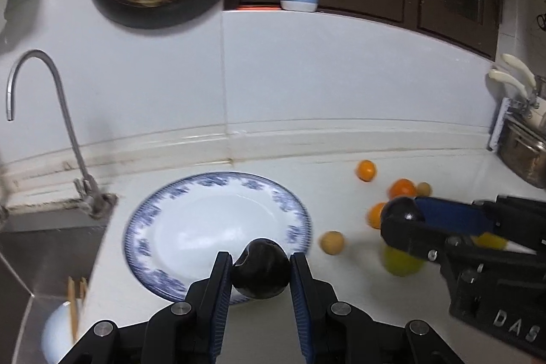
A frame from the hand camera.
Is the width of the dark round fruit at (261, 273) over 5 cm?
no
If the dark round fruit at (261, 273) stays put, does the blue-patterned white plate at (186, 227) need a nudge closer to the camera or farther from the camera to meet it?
closer
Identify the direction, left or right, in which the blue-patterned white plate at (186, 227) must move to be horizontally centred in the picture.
right
